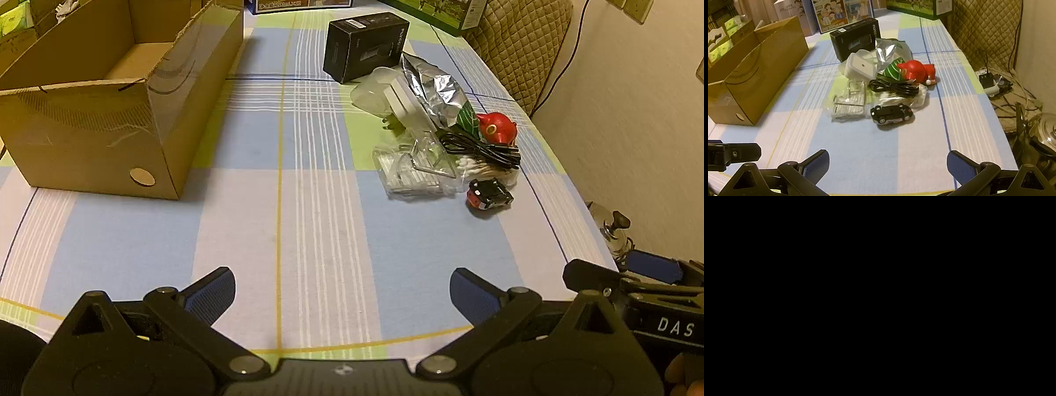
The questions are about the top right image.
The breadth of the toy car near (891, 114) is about 3.0 cm.
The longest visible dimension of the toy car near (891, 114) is 6.8 cm.
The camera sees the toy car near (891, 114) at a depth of 29.9 cm.
